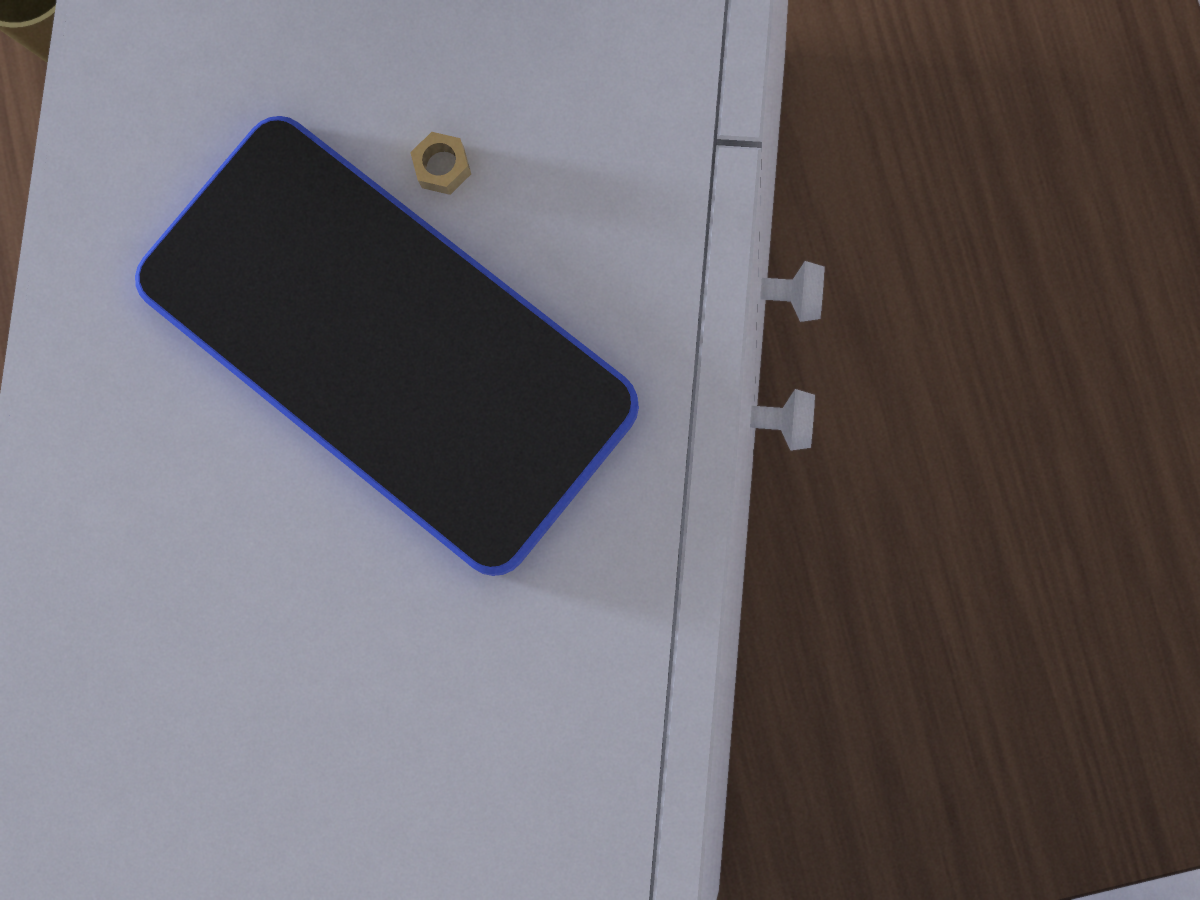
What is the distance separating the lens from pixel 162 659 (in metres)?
0.591

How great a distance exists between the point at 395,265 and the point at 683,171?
0.093m

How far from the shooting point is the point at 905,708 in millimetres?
1152

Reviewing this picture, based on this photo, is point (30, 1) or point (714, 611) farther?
point (30, 1)

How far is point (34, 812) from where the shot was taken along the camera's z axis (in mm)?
586

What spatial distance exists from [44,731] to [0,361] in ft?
2.253

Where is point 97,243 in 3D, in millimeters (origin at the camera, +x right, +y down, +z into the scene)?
(-158, -65, 615)

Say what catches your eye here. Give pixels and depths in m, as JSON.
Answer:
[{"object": "phone", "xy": [388, 344], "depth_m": 0.594}]

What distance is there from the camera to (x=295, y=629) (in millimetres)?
590

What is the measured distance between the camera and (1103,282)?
1.187m

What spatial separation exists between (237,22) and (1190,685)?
0.745 meters

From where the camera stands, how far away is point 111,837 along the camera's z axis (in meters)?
0.583

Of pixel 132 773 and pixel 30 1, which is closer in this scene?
pixel 132 773

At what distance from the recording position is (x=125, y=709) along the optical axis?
23.20 inches

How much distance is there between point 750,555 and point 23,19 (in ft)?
1.856

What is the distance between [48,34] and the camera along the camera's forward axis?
46.30 inches

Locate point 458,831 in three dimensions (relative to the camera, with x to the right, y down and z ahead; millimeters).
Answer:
(-42, 112, 576)
